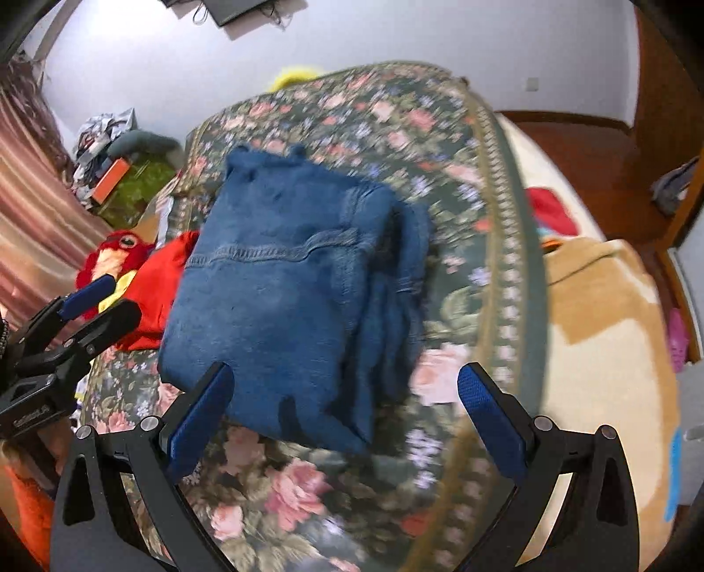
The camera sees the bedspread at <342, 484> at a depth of fifteen centimetres.
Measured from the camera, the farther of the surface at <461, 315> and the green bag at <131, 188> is the green bag at <131, 188>.
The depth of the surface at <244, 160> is twenty-seven centimetres.
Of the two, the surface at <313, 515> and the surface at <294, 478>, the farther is the surface at <294, 478>.
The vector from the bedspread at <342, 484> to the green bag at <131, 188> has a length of one hundred seventy-five centimetres.
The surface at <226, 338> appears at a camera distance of nineteen centimetres.
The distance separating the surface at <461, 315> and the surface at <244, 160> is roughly twenty-eight centimetres.
